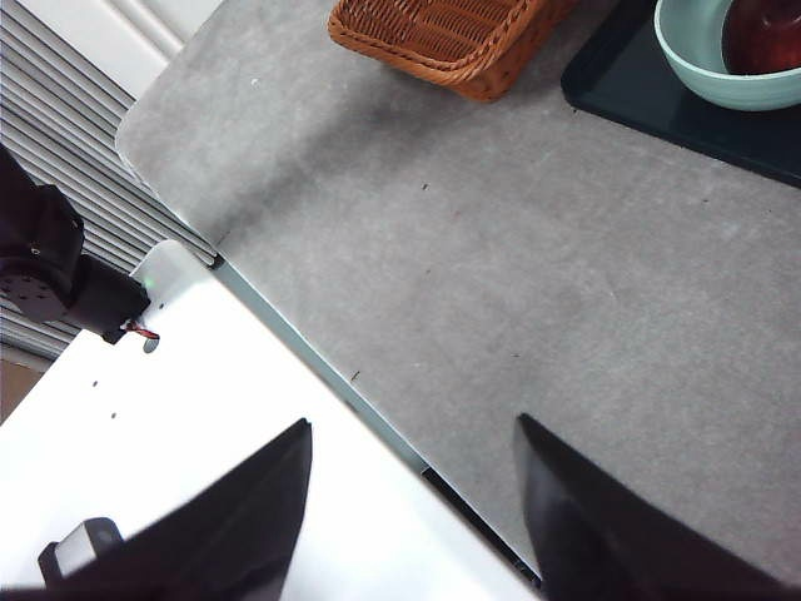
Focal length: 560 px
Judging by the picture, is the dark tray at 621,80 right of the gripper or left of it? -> right
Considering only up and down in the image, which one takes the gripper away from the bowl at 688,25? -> down
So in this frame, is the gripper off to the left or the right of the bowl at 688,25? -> left
